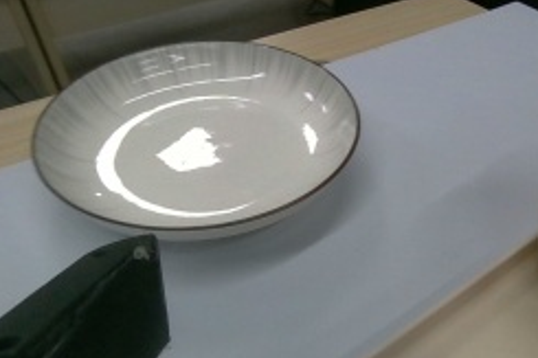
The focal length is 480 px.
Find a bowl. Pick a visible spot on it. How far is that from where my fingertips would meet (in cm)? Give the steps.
Where the fingertips would meet: at (385, 247), depth: about 11.2 cm
Bowl: at (198, 137), depth: about 29.7 cm
Forward = object depth - fingertip depth = 29.7 - 11.2 = 18.5 cm
Right of the fingertips: about -9.9 cm
Down from the fingertips: about -5.8 cm
Distance = sqrt(forward^2 + right^2 + down^2) = sqrt(18.5^2 + (-9.9)^2 + (-5.8)^2) = 21.8 cm
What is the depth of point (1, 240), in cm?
23.8
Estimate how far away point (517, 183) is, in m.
0.30
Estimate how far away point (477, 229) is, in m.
0.27
